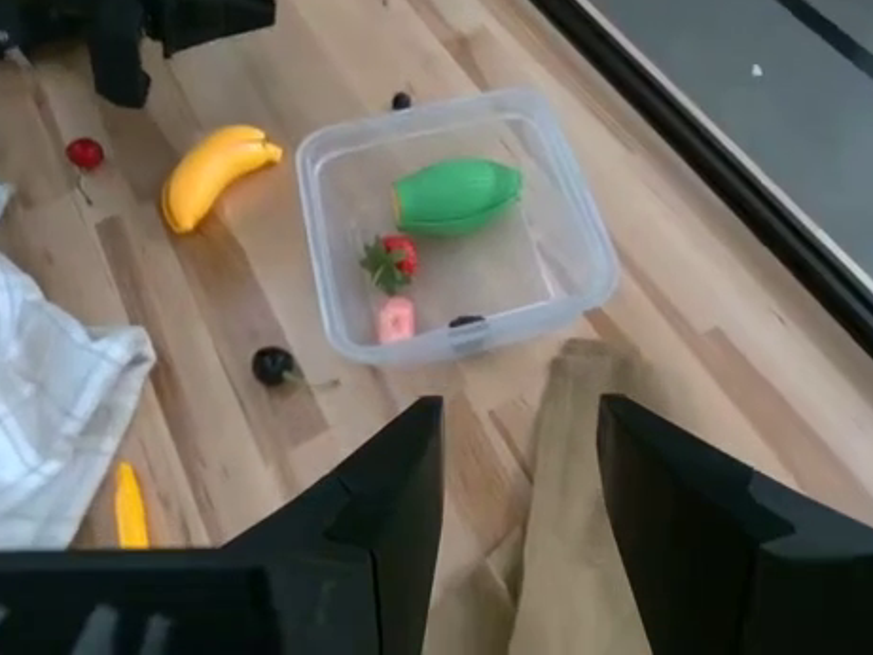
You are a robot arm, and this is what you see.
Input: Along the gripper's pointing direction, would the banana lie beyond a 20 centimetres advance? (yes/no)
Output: yes
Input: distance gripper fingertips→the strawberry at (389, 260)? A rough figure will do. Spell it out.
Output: thirty centimetres
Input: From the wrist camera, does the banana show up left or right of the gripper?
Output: left
